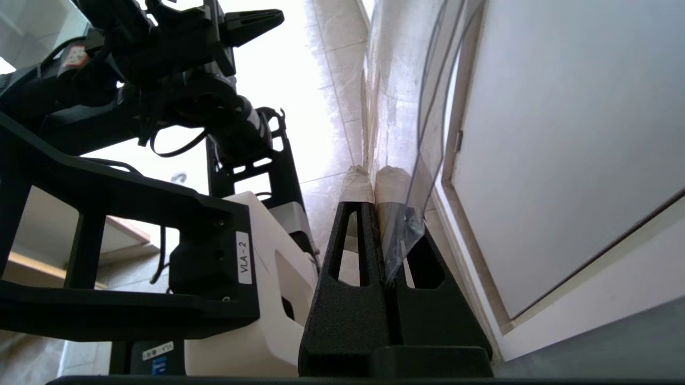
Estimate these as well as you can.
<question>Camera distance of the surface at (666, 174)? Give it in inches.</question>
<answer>16 in.</answer>
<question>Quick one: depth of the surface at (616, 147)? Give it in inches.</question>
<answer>18 in.</answer>
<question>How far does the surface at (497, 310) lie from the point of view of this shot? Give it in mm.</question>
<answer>1076 mm.</answer>
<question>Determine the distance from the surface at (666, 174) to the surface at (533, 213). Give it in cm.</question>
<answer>34 cm.</answer>
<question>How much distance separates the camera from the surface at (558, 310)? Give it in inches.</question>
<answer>26 in.</answer>
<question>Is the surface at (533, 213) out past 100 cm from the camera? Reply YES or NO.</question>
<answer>NO.</answer>
